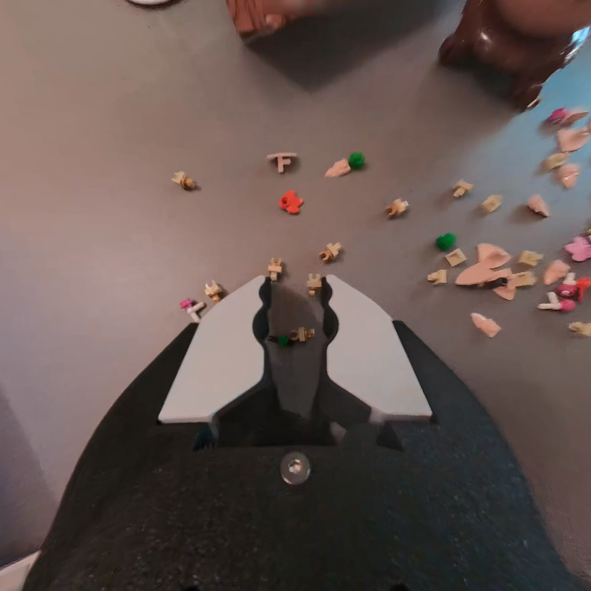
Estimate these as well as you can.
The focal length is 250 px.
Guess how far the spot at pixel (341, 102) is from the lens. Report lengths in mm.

177 millimeters

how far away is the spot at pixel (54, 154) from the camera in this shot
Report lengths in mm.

171 millimeters

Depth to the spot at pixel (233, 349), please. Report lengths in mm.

82 millimeters

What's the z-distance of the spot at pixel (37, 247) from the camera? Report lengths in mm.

160 millimeters

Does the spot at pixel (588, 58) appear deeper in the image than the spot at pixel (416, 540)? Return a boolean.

True

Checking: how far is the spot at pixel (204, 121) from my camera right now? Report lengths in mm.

175 millimeters

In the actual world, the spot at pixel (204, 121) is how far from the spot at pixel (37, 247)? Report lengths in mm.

138 millimeters

